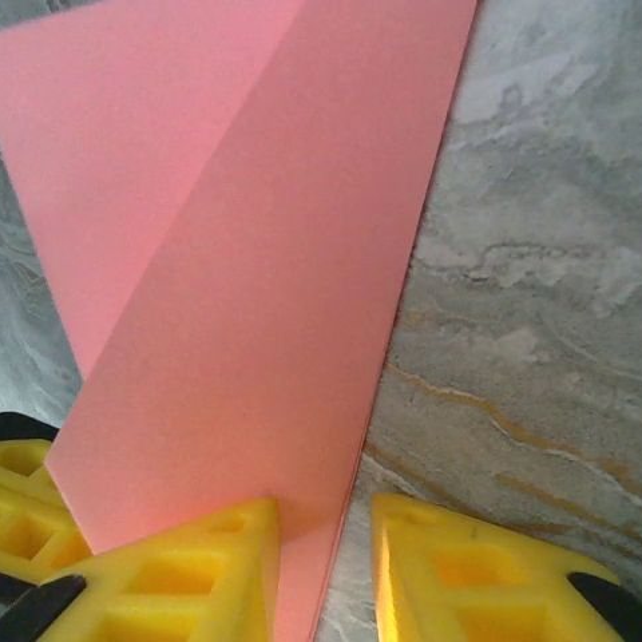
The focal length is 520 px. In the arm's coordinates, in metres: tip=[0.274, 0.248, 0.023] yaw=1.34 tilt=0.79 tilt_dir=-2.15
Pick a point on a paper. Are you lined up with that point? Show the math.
Paper: pixel (228, 393)
Going straight down, the gripper lands at: (348, 505)
Error right in the picture ≈ -0.019 m
Error up in the picture ≈ 0.020 m
Picture right, in the arm's axes = (cos(yaw), sin(yaw)) = (cos(1.34), sin(1.34)) = (0.229, 0.973)
Picture up, in the arm's axes = (-sin(yaw), cos(yaw)) = (-0.973, 0.229)
Move = error right × picture right + error up × picture up = -0.019 × (0.229, 0.973) + 0.020 × (-0.973, 0.229) = (-0.024, -0.014) m
Goal = tip + move = (0.274, 0.248) + (-0.024, -0.014) = (0.250, 0.234) m
Distance to move = √((-0.024)² + (-0.014)²) = 0.028 m
Lined up (within 0.02 m)? 0.028 ≥ 0.02, so no
